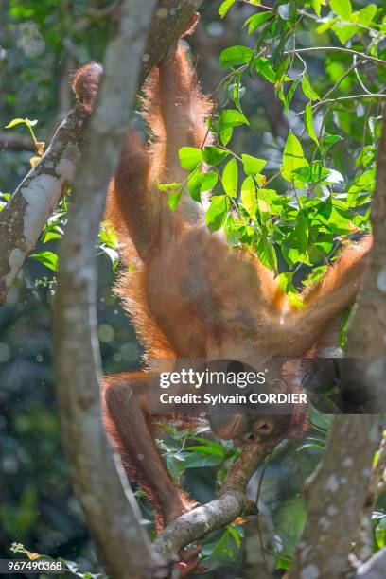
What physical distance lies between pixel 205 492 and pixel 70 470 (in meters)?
7.35

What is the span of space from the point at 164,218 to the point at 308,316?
3.86 feet

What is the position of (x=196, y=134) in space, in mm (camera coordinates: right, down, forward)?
(16, -767, 8258)

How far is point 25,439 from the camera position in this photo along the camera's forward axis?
1131cm

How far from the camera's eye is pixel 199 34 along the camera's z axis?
1156 centimetres

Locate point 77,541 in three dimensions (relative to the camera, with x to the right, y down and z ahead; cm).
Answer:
(-75, 164, 1084)

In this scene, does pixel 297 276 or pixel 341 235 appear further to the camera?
pixel 297 276

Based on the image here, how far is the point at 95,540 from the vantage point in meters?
3.52

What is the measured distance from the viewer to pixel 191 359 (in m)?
8.39

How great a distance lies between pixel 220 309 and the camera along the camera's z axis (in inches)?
312

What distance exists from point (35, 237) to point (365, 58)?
1474 millimetres

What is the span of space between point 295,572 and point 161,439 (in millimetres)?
5124

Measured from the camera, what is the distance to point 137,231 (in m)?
8.38

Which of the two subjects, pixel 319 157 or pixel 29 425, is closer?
pixel 319 157

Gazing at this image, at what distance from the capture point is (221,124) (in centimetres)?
626

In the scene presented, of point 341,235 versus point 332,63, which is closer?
point 341,235

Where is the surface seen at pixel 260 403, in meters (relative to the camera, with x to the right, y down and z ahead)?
(0.32, 0.53, 7.77)

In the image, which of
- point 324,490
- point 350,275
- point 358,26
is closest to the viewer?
point 324,490

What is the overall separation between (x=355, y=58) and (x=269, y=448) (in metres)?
1.81

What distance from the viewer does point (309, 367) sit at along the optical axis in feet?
24.9

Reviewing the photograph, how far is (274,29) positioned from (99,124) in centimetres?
316

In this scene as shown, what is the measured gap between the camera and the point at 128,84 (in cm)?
342

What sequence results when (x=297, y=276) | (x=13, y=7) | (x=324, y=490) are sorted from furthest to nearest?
(x=13, y=7) > (x=297, y=276) > (x=324, y=490)
